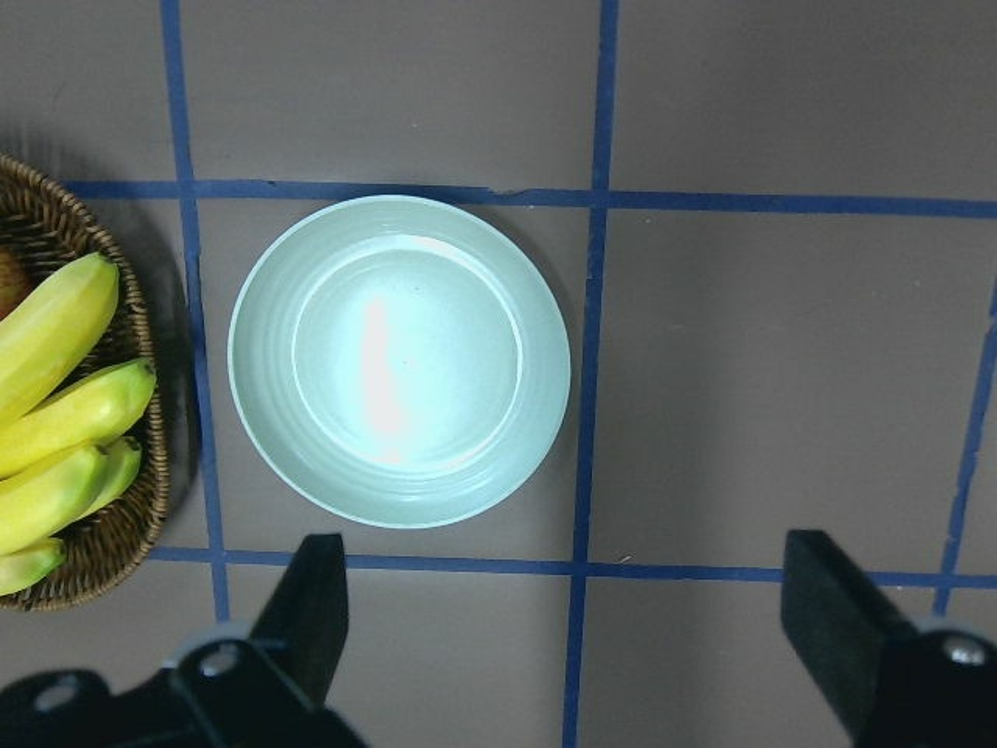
To line the gripper up with the plate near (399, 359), it needs to move 0.085 metres left.
To be level with the plate, the gripper must still advance 0.280 metres.
